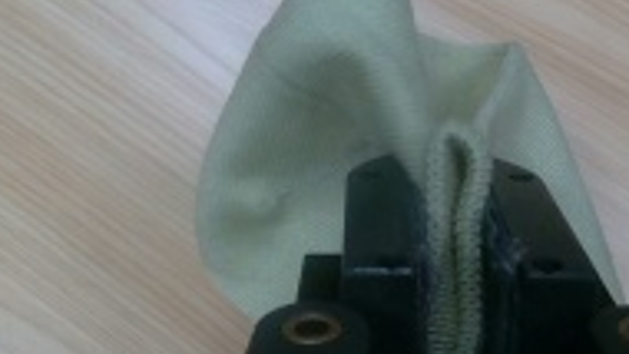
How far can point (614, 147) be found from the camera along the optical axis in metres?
0.202

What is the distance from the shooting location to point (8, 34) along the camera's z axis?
21.4cm

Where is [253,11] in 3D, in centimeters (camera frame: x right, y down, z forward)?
(-1.8, -4.9, 21.5)

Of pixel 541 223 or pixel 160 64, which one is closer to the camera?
pixel 541 223

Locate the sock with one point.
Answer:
(306,163)

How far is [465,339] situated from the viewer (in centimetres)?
8.9

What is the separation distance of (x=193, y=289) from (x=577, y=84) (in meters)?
0.124

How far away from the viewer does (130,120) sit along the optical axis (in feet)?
0.674

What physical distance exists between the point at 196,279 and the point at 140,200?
2.7 centimetres

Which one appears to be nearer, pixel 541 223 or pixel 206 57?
pixel 541 223

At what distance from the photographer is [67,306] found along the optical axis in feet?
0.626

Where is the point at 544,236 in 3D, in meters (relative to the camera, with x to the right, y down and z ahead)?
(0.028, 0.007, 0.084)

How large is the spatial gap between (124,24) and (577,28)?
0.135 meters

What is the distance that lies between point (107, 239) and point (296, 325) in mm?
131

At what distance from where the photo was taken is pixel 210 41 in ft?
0.697

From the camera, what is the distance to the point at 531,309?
0.077 metres

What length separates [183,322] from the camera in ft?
0.620
